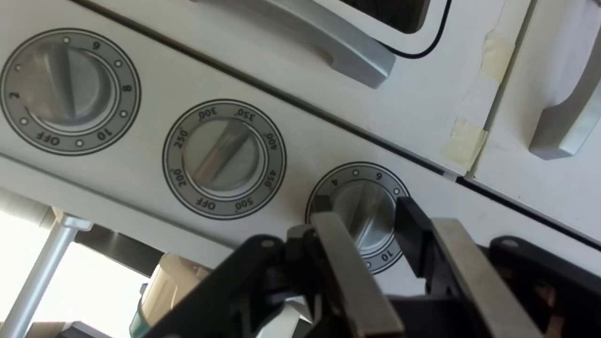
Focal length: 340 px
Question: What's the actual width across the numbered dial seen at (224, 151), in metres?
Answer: Maybe 0.056m.

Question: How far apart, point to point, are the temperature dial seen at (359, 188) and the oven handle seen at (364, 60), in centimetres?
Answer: About 6.0cm.

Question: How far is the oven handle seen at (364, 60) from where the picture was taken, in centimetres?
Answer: That's 15.2cm.

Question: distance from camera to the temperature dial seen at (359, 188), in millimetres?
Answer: Close to 170mm.

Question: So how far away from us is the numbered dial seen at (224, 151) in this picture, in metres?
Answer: Maybe 0.150m.

